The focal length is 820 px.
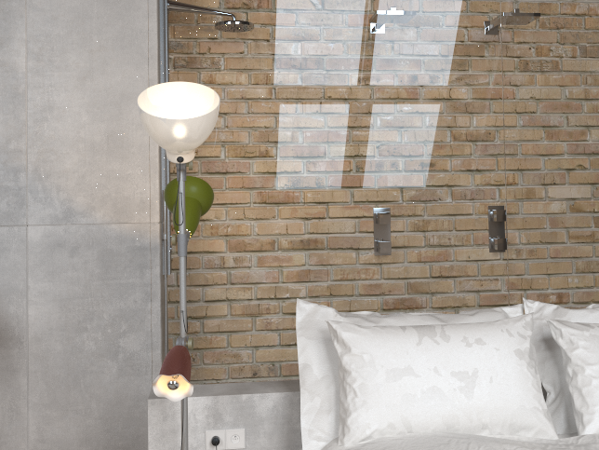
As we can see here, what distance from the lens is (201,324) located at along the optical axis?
3.18 meters

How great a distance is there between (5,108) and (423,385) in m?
2.25

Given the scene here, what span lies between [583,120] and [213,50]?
5.02ft

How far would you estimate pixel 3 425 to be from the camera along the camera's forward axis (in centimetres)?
372

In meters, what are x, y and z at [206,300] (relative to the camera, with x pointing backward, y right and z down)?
(-3.18, -0.35, 0.29)

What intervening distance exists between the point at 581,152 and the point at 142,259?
1970 millimetres

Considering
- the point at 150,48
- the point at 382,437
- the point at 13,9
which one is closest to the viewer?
the point at 382,437

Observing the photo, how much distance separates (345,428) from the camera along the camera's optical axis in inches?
104

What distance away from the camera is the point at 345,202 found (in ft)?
10.6

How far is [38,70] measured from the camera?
3.71m

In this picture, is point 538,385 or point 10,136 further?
point 10,136

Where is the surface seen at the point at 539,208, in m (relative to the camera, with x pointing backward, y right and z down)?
(-3.32, 0.98, -0.07)

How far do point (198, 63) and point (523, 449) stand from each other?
1800 millimetres

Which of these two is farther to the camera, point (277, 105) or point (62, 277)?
point (62, 277)

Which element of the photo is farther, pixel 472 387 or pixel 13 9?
pixel 13 9

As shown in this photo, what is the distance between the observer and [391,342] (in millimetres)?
2717

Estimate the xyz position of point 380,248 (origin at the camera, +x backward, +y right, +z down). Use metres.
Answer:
(-3.25, 0.32, 0.09)

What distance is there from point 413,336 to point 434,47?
3.97 feet

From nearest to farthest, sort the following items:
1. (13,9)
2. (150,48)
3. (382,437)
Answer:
(382,437)
(150,48)
(13,9)

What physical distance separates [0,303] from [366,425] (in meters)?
1.90

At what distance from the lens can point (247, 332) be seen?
3.20 meters

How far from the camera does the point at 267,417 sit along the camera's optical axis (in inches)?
118

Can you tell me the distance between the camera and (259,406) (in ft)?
9.85
